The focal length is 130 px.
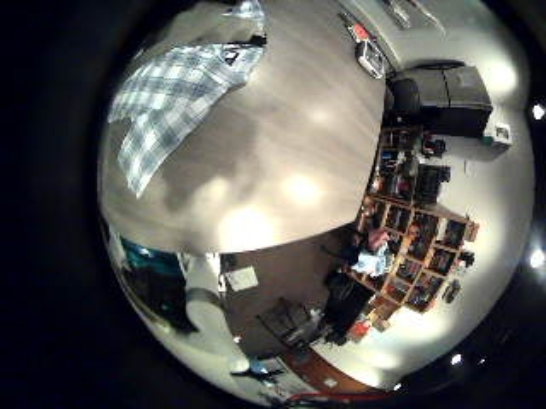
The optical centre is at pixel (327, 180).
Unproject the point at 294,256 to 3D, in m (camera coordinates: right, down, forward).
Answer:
(-0.373, 0.855, 1.275)

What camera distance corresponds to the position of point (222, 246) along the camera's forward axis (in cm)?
21.6

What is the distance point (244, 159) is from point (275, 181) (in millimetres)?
87

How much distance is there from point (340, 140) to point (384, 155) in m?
1.86

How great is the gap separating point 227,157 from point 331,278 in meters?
2.22

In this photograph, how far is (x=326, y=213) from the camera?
0.42m

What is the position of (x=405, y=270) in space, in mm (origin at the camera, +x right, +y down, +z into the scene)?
(1164, 1354, 1477)

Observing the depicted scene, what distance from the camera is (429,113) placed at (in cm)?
130.3

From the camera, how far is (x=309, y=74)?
0.962ft

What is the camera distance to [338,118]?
39.3 centimetres

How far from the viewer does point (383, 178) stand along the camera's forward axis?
203.5 centimetres

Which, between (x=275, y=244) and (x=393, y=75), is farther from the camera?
(x=393, y=75)

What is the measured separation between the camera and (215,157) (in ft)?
0.64

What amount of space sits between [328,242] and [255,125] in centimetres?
170.3

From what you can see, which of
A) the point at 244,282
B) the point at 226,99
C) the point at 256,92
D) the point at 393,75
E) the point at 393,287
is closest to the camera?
the point at 226,99

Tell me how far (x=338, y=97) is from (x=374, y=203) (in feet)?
6.18

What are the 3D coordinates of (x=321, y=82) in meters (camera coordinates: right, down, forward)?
(-0.018, -0.291, 0.324)

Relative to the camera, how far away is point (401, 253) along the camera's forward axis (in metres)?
1.49

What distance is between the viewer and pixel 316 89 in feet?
1.05

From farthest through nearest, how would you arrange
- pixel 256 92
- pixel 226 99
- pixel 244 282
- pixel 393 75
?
1. pixel 393 75
2. pixel 244 282
3. pixel 256 92
4. pixel 226 99

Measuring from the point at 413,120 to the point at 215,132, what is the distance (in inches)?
87.01

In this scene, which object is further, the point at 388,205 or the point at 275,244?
the point at 388,205
